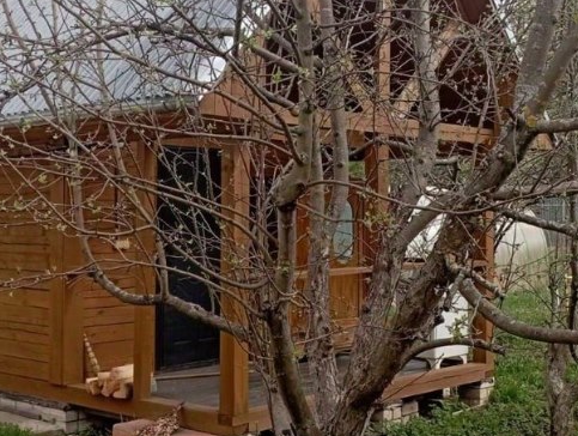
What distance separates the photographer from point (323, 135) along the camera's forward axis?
5.36 metres

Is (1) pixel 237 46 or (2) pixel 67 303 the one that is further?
(2) pixel 67 303

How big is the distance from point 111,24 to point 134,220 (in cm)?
201

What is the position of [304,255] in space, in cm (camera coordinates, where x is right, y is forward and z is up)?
(15, 897, -35)

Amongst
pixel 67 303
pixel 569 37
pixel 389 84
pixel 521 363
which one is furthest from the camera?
pixel 521 363

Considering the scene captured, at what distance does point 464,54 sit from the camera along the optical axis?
4972 millimetres

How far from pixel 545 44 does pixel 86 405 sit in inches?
206

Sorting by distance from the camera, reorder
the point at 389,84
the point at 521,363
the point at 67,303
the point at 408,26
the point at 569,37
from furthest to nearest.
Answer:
the point at 521,363 → the point at 67,303 → the point at 389,84 → the point at 408,26 → the point at 569,37

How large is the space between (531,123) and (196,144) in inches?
106

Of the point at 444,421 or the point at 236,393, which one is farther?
the point at 444,421

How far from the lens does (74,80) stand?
383 cm

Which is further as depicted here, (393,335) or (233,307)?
(233,307)

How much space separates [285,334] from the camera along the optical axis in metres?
3.84

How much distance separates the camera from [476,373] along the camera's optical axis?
8666 mm

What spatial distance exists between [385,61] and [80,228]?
2.05 meters

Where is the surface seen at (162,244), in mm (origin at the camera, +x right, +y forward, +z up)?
(-515, 3925, -108)

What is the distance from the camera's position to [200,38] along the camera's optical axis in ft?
12.1

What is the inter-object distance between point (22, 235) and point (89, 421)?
1.66 metres

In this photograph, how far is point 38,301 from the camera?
8081 millimetres

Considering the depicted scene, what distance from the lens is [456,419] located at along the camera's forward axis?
25.6ft

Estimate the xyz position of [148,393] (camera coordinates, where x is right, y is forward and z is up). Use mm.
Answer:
(-1045, 7259, -1313)

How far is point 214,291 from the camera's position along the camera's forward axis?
4.48 meters

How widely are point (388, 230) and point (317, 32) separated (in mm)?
945
